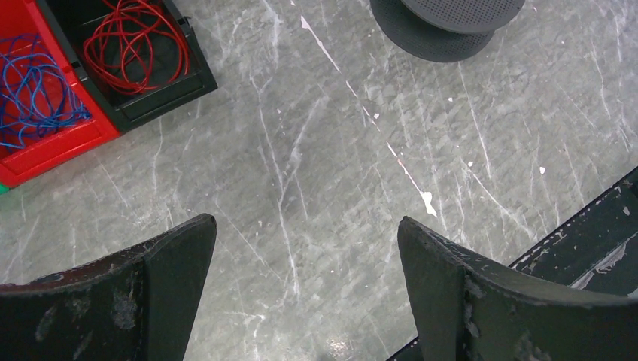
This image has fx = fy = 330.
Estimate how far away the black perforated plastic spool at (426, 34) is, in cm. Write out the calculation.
Physical size ≈ 16.0 cm
Edges: (374, 16), (478, 52)
Apparent size = √((478 − 374)² + (52 − 16)²) = 110 px
Distance from the camera = focal length × physical size ÷ apparent size = 330 × 16.0 ÷ 110 = 48.0 cm
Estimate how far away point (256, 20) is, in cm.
44.2
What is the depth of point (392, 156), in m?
0.42
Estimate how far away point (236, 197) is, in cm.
38.9
